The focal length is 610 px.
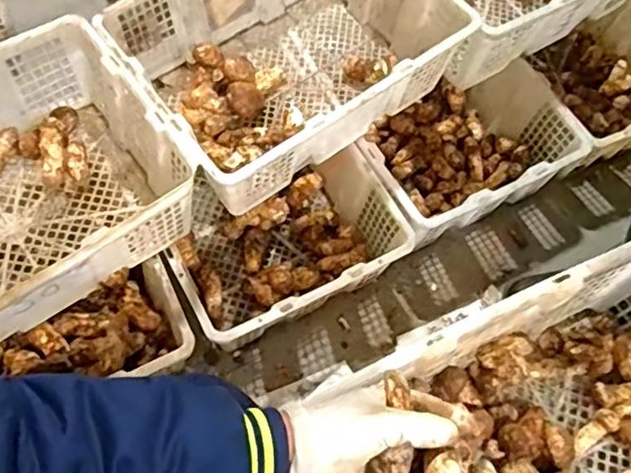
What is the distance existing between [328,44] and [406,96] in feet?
0.65

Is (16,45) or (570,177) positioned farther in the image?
(570,177)

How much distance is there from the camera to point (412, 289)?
3.603ft

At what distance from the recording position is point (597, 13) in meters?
1.17

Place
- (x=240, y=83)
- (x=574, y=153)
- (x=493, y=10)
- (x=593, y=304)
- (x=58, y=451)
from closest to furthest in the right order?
(x=58, y=451), (x=593, y=304), (x=240, y=83), (x=574, y=153), (x=493, y=10)

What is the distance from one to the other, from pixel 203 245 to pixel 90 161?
9.75 inches

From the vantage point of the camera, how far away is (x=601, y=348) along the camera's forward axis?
2.523 feet

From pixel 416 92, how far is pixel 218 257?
1.442ft

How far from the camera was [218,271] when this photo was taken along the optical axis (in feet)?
3.48

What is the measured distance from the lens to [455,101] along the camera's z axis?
4.083 ft

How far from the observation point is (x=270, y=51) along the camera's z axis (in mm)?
1073

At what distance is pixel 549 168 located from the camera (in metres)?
1.02

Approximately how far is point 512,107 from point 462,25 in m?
0.35

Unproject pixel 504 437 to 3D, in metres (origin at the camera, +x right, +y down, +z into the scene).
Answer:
(0.211, 0.225, 0.704)

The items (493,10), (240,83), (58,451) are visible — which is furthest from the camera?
(493,10)

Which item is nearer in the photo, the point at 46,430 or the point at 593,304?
the point at 46,430

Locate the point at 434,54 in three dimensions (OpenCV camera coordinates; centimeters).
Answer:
(17.0, -26.4, 88.2)

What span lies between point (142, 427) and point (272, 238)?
0.71 metres

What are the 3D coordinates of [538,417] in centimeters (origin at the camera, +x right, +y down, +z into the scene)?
(26.0, 21.1, 73.4)

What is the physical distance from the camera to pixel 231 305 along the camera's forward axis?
40.68 inches

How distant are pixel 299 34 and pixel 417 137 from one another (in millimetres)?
298

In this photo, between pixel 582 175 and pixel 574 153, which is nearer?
pixel 574 153

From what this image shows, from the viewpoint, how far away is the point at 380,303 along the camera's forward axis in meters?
1.07
